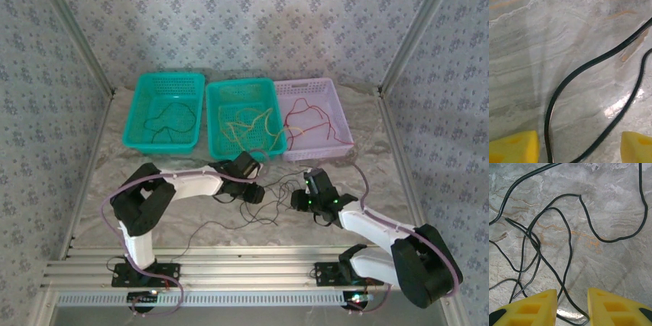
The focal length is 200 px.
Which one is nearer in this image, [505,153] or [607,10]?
[505,153]

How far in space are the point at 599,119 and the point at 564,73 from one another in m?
0.030

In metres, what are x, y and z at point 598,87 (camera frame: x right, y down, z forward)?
(0.014, 0.003, 0.100)

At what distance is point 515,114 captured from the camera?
92 mm

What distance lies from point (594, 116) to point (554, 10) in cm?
5.4

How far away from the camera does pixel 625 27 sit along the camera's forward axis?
3.91 inches

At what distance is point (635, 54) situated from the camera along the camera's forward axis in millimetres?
103

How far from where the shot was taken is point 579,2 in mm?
91

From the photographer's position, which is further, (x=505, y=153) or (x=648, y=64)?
(x=648, y=64)

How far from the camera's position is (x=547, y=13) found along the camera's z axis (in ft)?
0.290

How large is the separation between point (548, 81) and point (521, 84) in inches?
0.48

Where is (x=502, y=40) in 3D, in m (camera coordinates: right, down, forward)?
(-0.029, -0.017, 0.085)

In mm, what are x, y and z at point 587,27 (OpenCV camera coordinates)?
(8, -26, 94)

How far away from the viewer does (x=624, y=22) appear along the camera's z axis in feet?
0.324

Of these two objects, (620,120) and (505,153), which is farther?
(620,120)

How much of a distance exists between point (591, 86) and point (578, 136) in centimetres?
2.5

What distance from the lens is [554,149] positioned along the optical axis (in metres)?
0.099

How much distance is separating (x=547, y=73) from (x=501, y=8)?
1.33 inches

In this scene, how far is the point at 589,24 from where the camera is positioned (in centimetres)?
9.4

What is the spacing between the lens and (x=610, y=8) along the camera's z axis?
96mm

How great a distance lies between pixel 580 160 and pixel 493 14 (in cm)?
7.9
